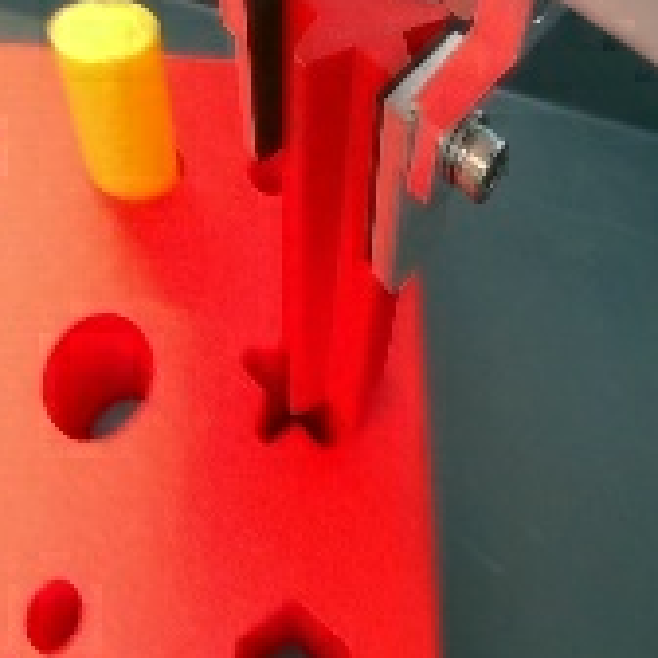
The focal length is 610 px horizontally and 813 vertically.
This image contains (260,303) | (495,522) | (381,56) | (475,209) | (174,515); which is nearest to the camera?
(381,56)

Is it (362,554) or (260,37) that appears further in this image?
(362,554)

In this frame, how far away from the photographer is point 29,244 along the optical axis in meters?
0.22

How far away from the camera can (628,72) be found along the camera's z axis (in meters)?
0.32

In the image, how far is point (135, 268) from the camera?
216 mm

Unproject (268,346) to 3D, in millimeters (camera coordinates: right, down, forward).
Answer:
(-21, 4, 209)

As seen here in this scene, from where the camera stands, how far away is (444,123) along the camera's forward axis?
105 millimetres

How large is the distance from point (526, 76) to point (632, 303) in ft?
0.35

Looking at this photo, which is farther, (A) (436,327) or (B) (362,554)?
(A) (436,327)

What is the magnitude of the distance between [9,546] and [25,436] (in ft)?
0.09

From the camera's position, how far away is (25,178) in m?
0.23

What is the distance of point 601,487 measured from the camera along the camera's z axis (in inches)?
9.95

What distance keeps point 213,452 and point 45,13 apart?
0.25 m

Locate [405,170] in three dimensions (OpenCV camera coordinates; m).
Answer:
(0.014, -0.022, 0.115)

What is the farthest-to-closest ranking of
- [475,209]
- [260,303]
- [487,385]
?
[475,209] > [487,385] > [260,303]

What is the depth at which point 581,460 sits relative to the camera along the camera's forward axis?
257 millimetres

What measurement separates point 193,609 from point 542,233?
0.21 metres

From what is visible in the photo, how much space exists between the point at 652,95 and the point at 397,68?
0.27 meters

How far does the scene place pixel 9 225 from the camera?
21.9cm

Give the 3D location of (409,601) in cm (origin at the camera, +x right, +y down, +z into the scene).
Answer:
(2.3, 5.9, 18.0)

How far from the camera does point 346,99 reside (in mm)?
126

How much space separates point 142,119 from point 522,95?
220 mm

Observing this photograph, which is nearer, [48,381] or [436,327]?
[48,381]
